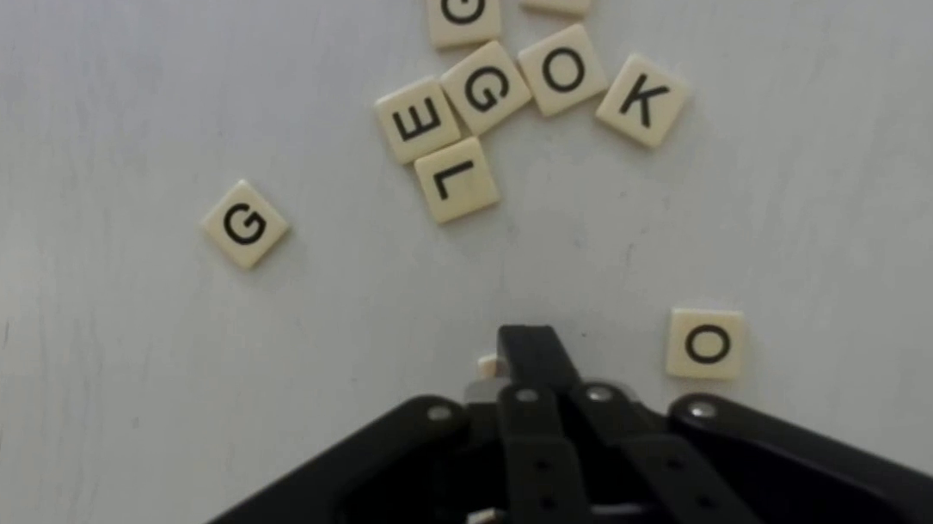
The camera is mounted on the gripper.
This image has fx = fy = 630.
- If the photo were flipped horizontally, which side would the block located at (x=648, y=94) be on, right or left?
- left
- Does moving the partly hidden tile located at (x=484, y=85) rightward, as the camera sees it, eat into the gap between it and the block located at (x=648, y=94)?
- yes
